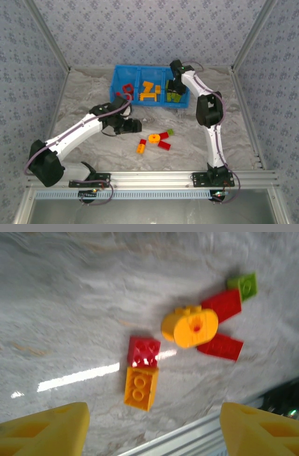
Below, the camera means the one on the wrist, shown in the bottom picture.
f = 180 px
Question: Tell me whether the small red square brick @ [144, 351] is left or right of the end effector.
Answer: left

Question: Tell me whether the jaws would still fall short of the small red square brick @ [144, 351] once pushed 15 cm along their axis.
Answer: No.

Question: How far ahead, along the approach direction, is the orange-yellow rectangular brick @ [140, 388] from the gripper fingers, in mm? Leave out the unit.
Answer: 99

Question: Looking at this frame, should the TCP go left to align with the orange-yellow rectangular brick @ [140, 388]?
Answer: Yes.

